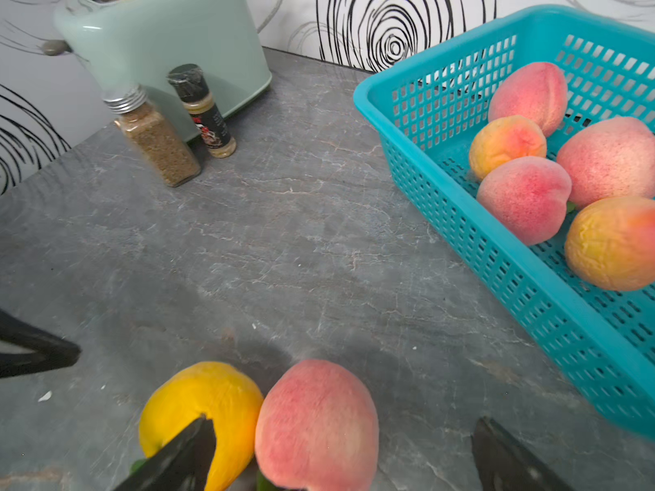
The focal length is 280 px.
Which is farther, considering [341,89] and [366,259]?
[341,89]

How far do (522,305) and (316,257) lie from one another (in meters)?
0.19

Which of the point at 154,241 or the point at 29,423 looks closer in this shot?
the point at 29,423

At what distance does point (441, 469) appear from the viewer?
0.19 metres

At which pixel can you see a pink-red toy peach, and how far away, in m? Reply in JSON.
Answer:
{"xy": [316, 420], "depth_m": 0.156}

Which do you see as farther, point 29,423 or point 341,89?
point 341,89

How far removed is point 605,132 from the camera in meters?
0.22

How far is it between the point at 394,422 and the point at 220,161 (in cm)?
37.9

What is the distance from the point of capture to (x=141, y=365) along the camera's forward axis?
271 millimetres

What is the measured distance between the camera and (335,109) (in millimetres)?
436

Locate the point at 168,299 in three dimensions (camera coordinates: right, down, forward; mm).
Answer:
(-170, 54, 304)

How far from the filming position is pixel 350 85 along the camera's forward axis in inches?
18.28

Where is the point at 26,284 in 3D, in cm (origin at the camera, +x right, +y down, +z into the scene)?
(-36.0, 4.4, 35.1)

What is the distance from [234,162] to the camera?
40.7cm

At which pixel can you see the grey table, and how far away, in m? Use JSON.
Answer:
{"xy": [256, 254], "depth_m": 0.315}

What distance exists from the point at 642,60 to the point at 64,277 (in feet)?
2.12

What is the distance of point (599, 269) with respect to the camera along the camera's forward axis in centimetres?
20.1

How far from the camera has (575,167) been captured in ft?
0.77

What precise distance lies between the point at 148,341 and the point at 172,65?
0.31 m
